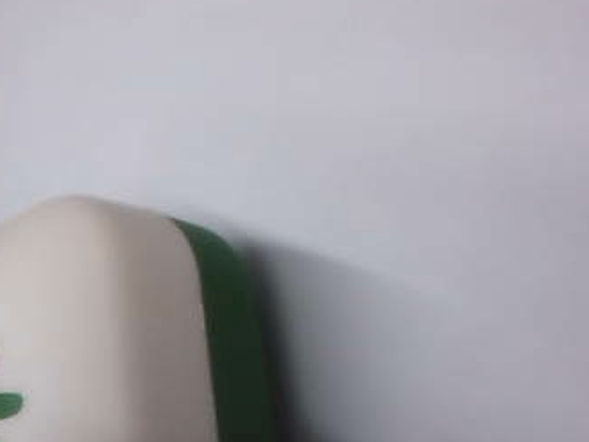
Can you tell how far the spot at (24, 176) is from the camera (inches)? 10.5 inches.
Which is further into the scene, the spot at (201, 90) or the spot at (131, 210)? The spot at (201, 90).
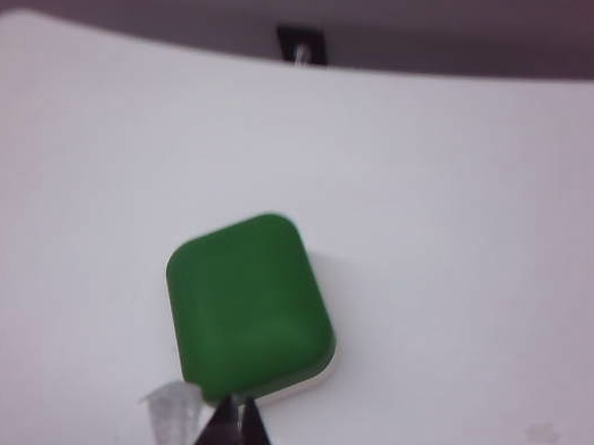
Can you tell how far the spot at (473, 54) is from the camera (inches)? 31.2 inches.
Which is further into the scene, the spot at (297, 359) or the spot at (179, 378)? The spot at (179, 378).
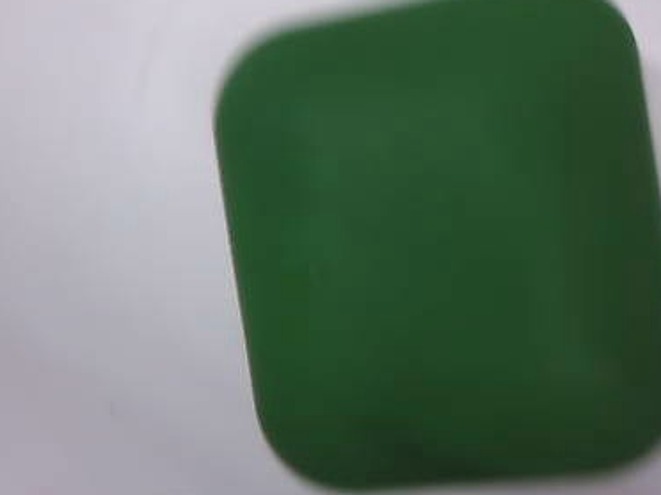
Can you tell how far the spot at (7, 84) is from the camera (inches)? 9.6 inches.
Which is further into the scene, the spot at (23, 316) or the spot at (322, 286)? The spot at (23, 316).
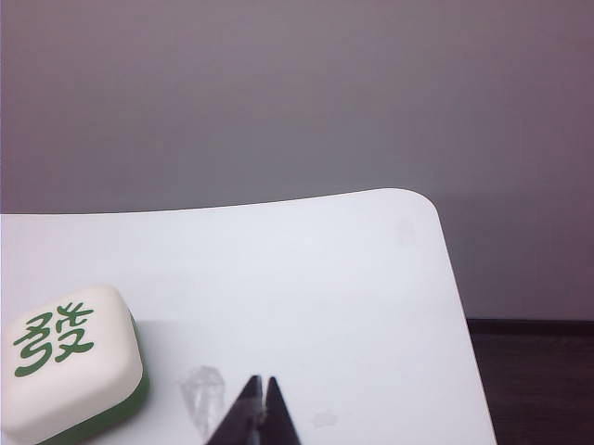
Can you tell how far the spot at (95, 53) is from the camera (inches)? 28.6 inches.
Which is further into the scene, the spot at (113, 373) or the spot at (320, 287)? The spot at (320, 287).
